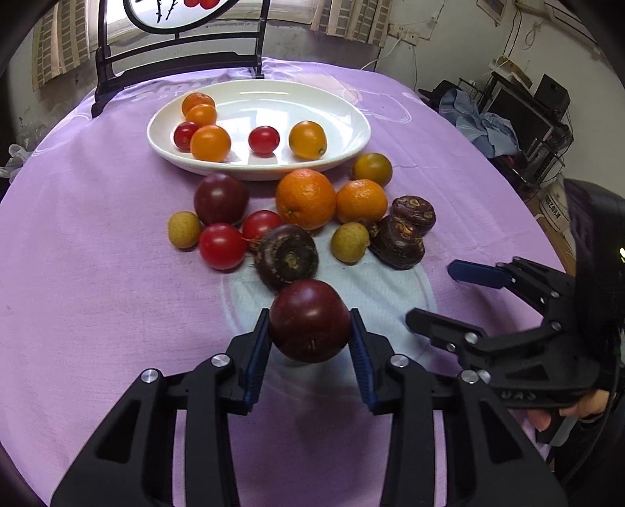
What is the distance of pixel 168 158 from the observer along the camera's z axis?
0.526 feet

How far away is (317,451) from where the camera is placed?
0.328ft

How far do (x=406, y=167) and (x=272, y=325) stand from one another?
26.2cm

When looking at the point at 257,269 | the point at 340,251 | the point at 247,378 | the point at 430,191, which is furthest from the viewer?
the point at 430,191

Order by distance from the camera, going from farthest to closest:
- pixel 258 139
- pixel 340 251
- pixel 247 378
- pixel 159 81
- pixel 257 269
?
1. pixel 159 81
2. pixel 258 139
3. pixel 340 251
4. pixel 257 269
5. pixel 247 378

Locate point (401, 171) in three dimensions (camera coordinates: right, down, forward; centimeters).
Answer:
(11.2, -10.4, 26.4)

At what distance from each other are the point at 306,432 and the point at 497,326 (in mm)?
187

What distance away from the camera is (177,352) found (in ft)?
0.382

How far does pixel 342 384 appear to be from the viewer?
0.409 feet

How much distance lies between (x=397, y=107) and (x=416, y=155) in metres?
0.185

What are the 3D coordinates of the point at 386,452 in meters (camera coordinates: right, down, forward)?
(0.046, 0.117, 0.102)

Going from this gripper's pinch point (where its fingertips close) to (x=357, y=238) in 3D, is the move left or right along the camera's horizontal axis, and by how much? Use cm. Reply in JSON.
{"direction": "right", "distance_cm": 3.3}

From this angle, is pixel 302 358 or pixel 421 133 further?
pixel 421 133

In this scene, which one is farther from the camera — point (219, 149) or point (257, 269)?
point (219, 149)

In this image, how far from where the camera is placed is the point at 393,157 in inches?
11.01

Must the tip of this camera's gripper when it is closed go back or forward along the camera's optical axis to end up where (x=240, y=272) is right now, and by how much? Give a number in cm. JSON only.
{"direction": "forward", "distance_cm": 2.3}

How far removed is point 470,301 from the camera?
175 millimetres

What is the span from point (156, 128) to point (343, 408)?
0.302m

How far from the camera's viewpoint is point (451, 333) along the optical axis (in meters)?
0.115

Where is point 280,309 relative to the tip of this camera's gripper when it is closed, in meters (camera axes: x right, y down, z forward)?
(-0.012, -0.012, -0.030)

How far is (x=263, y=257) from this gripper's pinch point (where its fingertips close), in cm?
4.3

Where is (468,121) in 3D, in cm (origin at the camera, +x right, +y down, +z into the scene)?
(74.5, -63.2, 80.4)

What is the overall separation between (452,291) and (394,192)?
0.386 ft

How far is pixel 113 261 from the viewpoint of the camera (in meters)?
0.135

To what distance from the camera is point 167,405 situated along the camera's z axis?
0.060 meters

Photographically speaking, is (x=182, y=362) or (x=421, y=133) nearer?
(x=182, y=362)

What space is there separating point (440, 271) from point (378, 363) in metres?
0.144
